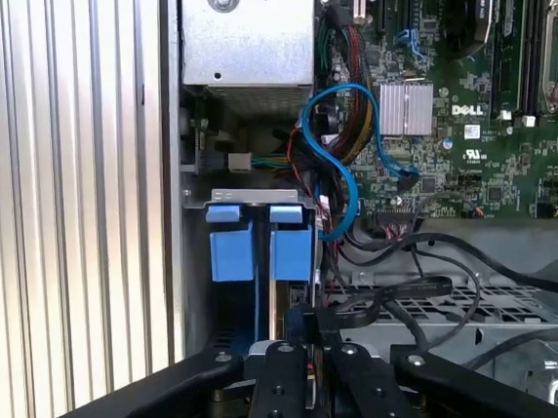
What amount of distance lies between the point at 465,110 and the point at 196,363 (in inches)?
12.12

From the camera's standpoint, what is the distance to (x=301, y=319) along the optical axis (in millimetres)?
158

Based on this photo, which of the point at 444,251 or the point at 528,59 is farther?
the point at 444,251

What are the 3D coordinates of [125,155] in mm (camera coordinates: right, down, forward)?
(-141, -49, 352)

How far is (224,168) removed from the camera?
219mm

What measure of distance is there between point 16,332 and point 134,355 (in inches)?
4.66

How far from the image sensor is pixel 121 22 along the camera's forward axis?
0.34 metres

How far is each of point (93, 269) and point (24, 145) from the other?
0.428ft

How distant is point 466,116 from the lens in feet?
1.06

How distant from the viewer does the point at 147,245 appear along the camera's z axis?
36.1 cm

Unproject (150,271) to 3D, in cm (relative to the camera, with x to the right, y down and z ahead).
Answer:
(-12.1, 5.9, 36.4)

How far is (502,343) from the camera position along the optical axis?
0.24 metres

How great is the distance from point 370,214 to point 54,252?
296 millimetres

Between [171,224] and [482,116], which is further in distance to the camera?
[482,116]

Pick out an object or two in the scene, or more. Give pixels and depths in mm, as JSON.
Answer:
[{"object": "black connector", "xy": [408, 180], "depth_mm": 328}, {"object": "disk", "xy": [233, 255], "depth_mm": 200}]

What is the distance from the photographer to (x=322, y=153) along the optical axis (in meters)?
0.23

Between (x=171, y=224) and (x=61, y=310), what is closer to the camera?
(x=171, y=224)

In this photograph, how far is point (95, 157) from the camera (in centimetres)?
35.2
